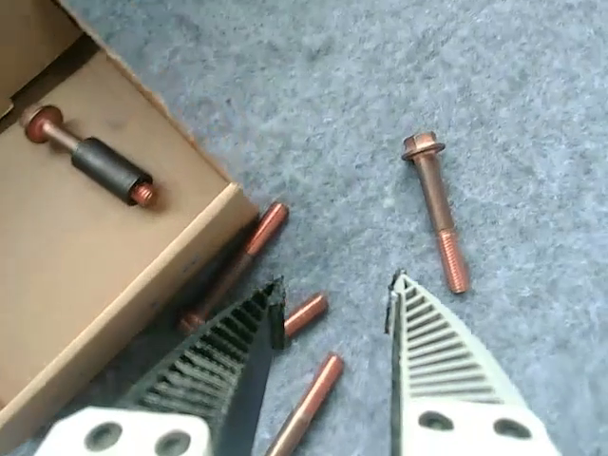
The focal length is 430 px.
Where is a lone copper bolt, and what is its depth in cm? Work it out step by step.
Pixel: (438, 210)
Edge pixels: (419, 134), (449, 289)
Apparent size = √((449 - 419)² + (289 - 134)²) = 158 px
Actual size ≈ 7.3 cm
Distance from the camera = focal length · actual size / apparent size = 430 · 7.3 / 158 = 19.9 cm
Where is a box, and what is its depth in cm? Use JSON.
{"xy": [66, 285], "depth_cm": 20.8}
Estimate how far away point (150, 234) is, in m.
0.210
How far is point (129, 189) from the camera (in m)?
0.196
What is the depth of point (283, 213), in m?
0.205
